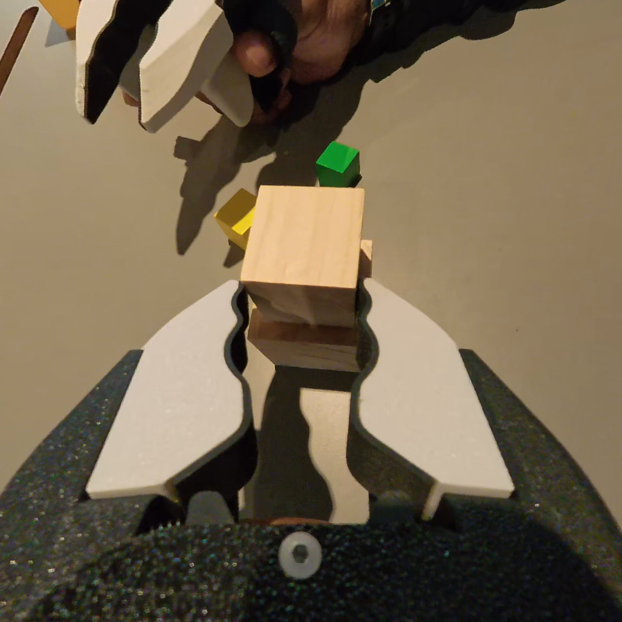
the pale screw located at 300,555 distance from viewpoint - 2.1 inches.
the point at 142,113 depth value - 5.8 inches.
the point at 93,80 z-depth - 6.2 inches.
